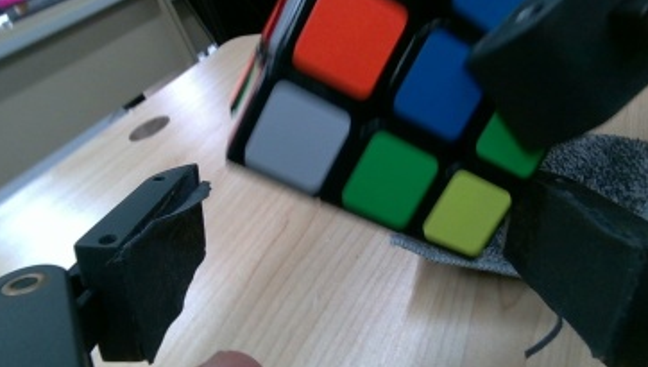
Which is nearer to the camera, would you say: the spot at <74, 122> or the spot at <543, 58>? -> The spot at <543, 58>
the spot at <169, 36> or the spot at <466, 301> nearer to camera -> The spot at <466, 301>
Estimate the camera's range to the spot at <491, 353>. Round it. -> 15 cm
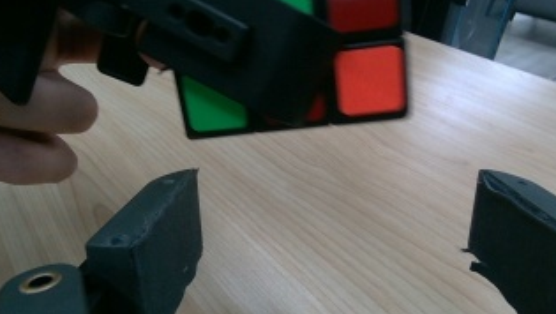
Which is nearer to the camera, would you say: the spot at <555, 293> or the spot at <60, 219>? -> The spot at <555, 293>
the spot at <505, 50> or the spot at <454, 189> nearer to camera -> The spot at <454, 189>
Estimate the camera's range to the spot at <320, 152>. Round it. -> 28 cm
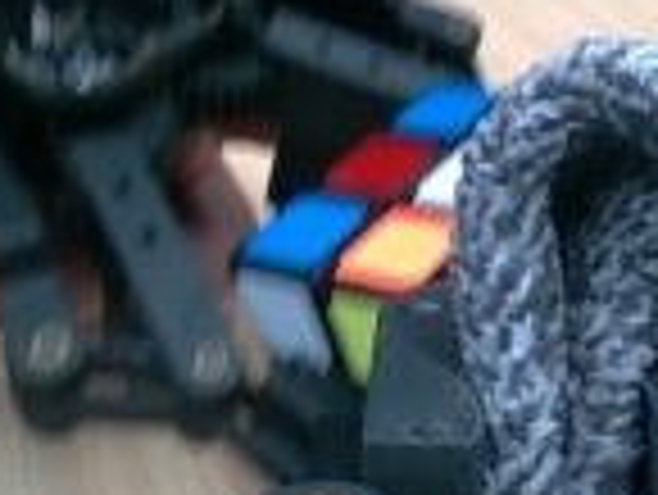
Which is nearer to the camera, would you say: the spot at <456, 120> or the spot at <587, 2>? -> The spot at <456, 120>
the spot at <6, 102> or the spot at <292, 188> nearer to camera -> The spot at <6, 102>
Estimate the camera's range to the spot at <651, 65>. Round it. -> 8 cm
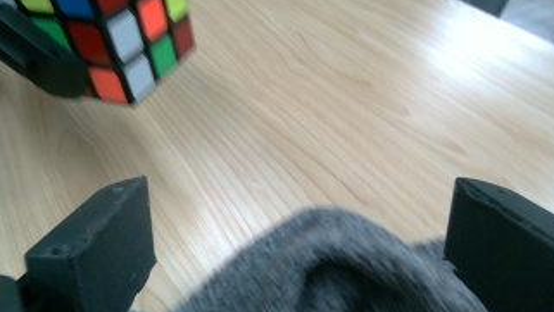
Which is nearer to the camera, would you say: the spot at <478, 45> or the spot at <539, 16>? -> The spot at <478, 45>
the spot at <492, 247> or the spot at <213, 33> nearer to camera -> The spot at <492, 247>
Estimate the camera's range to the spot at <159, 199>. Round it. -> 21 cm
